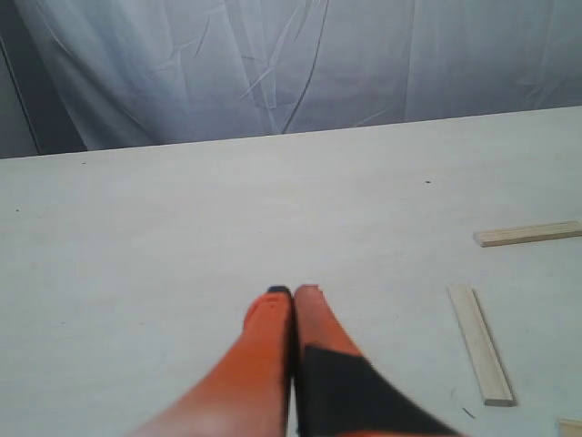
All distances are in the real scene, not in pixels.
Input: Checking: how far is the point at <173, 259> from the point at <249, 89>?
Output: The direct distance between the point at <173, 259> and the point at <249, 89> works out to 17.7 inches.
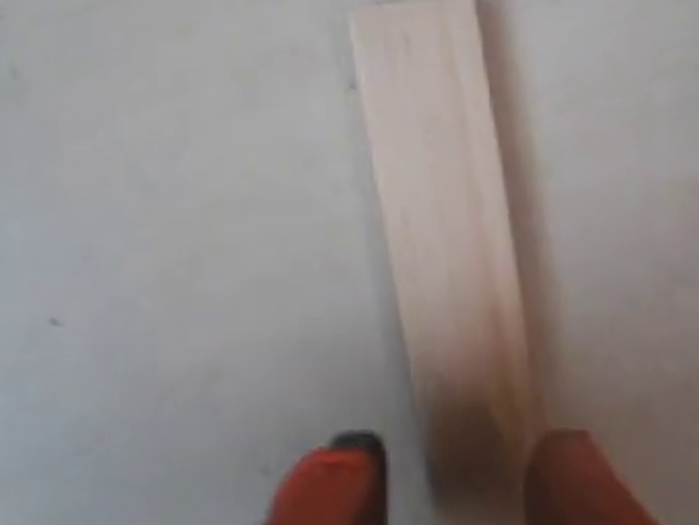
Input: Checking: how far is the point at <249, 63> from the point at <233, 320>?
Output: The direct distance between the point at <249, 63> and the point at <233, 320> works out to 1.4 inches.
